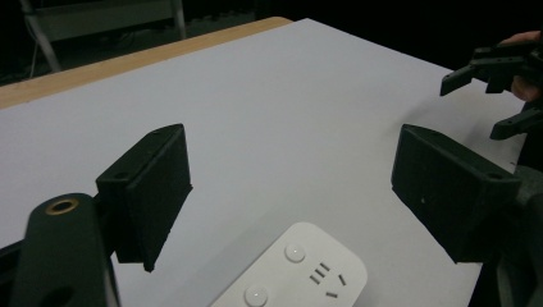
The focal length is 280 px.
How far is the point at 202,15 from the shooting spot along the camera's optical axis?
268.1 centimetres

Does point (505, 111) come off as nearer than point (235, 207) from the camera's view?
No

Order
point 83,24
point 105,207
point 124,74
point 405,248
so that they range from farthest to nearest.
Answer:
point 83,24 > point 124,74 > point 405,248 > point 105,207

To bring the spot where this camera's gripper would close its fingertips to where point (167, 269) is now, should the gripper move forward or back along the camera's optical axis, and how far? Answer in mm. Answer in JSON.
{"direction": "forward", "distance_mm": 111}

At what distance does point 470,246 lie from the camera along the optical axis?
7.2cm

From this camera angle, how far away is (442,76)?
542 mm

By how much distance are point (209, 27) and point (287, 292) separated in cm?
286.9

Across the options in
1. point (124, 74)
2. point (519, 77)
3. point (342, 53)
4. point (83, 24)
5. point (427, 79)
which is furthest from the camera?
point (83, 24)

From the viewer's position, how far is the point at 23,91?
0.402 meters

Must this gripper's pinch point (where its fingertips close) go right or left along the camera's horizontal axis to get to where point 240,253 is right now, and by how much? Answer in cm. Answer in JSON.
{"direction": "left", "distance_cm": 3.1}

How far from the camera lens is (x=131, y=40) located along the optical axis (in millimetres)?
2135

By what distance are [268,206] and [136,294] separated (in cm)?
13.0

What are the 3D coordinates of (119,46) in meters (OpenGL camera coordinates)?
(-1.132, 0.799, -2.056)

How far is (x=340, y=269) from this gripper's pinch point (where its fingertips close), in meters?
0.135

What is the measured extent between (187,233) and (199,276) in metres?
0.042

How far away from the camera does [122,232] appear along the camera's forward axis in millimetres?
71

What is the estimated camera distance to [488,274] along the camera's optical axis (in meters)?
0.251

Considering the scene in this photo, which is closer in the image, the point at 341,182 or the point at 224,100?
the point at 341,182

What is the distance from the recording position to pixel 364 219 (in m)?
0.271

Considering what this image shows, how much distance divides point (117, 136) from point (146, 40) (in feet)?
7.055

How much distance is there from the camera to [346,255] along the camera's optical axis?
0.683ft

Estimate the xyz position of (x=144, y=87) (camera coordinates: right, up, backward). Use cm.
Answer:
(-19.4, 10.0, -42.0)

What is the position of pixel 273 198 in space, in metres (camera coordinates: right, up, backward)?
(0.002, -0.045, -0.281)

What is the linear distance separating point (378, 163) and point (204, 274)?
0.231 metres

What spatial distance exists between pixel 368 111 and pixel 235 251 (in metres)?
0.294

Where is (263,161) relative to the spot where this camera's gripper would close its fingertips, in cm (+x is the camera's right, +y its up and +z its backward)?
(-1.4, -1.4, -21.2)

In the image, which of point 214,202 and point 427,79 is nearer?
point 214,202
